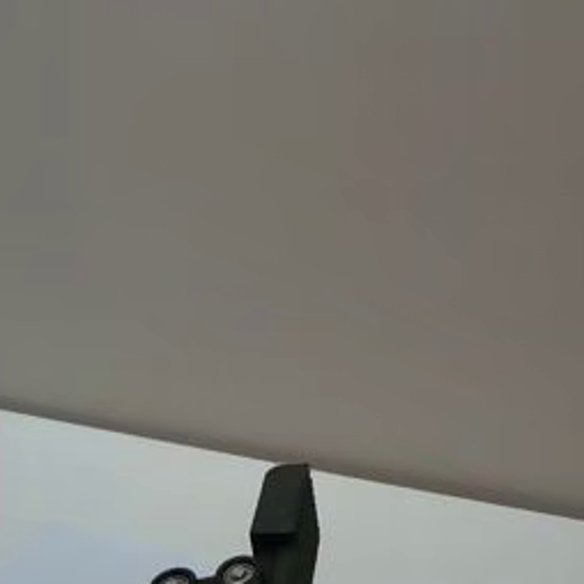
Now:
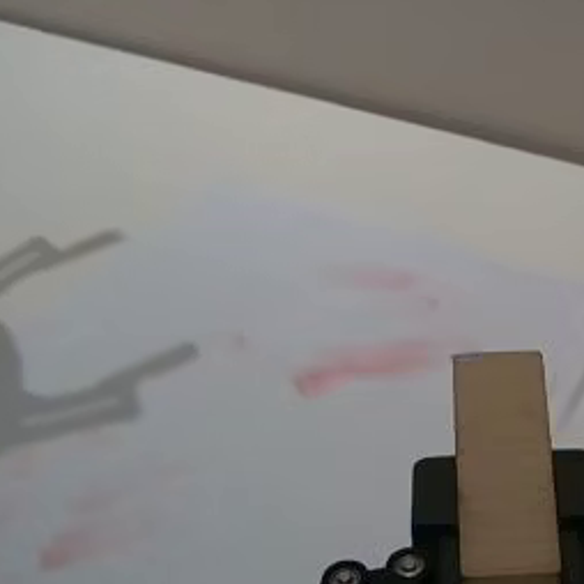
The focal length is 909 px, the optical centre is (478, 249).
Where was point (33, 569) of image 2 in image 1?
out of view
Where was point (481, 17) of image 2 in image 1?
[296, 359]
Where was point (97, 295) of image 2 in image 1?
out of view
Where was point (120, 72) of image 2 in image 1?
out of view
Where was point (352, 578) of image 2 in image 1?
on the gripper
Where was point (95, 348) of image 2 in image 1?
out of view
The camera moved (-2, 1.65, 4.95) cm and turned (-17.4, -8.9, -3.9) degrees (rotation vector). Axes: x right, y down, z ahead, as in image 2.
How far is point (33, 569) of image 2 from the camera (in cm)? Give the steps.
In image 1: out of view, so can't triangulate
Estimated depth ≈ 28.4 cm
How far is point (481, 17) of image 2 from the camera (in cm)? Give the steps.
In image 1: (296, 359)
Lens distortion: small
Without the rotation = (296, 359) rotated by (17.4, 8.9, 3.9) degrees = (442, 73)
Parallax in y = 73 − 17 = 56 px
Pixels from centre = 73 − 249 = -176 px
Depth = (focal length × move down − pixels from centre × move ahead) / parallax = (909 × 1.65 − (-176) × 4.95) / 56 = (1499.85 − (-871.2)) / 56 = 2371.05 / 56 = 42.3 cm
